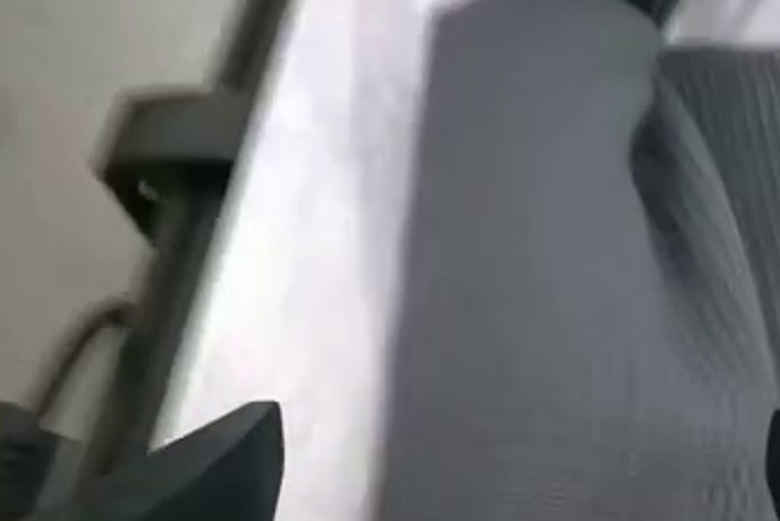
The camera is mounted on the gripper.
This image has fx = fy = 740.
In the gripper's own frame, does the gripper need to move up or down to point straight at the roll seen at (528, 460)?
Down.
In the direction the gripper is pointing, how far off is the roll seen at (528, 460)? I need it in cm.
4.4 cm.
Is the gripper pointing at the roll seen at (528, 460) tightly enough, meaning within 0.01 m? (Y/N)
N.
